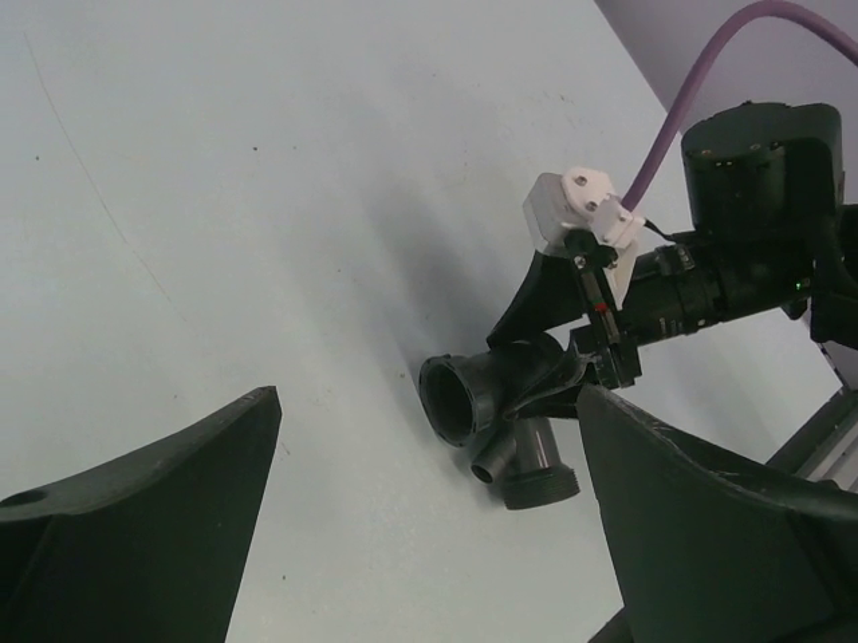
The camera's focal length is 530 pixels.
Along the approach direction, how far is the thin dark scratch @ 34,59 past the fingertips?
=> 320 millimetres
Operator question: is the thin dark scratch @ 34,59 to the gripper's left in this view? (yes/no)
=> Yes
